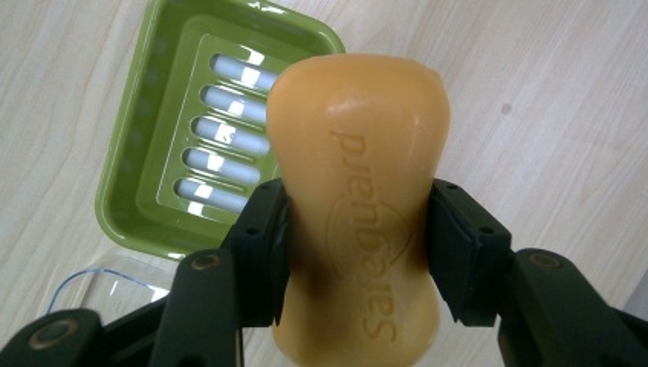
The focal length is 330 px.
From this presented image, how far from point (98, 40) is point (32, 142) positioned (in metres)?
0.066

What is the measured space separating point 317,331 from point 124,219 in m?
0.124

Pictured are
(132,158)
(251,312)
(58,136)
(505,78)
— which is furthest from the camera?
(505,78)

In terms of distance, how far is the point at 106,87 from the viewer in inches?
6.99

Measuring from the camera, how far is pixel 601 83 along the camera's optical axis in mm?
208

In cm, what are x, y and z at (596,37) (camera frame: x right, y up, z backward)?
(16.9, 9.1, -20.4)

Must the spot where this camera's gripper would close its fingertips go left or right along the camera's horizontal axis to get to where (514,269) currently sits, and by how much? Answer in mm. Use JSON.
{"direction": "right", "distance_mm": 29}

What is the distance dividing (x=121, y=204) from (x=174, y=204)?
0.026 meters

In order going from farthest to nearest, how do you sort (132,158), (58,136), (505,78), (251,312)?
1. (505,78)
2. (58,136)
3. (132,158)
4. (251,312)

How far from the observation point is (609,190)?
219 millimetres

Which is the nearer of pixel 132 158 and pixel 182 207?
pixel 132 158

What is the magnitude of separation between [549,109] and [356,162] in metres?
0.195

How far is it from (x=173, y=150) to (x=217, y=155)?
2.3 cm

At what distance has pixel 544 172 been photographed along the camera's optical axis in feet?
0.696

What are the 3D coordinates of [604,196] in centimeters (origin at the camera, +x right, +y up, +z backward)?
(18.7, -0.8, -21.9)

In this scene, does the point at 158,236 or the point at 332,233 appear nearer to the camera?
the point at 332,233

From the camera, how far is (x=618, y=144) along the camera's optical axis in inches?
8.46

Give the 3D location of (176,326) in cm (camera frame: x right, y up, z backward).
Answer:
(-2.3, -2.2, -5.1)

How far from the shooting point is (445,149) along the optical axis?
20.3 centimetres

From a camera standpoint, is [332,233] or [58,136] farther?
[58,136]

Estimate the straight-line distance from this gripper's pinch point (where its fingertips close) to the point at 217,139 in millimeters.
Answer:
99

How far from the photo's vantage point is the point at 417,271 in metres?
0.084

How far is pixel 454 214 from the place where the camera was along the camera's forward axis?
0.251 ft

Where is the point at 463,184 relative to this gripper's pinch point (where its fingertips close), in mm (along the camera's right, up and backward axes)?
(78, 7, -94)

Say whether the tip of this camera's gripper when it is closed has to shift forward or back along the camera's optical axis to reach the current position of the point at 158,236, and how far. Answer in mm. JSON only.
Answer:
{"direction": "forward", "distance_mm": 50}

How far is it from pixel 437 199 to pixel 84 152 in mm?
188

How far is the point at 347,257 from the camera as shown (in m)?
0.078
